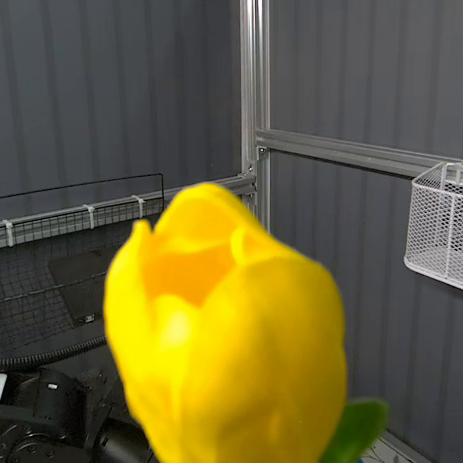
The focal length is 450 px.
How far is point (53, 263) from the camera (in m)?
0.731
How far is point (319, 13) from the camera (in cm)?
79.4
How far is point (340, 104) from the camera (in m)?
0.786
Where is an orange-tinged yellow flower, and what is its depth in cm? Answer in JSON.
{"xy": [243, 427], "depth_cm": 6.4}
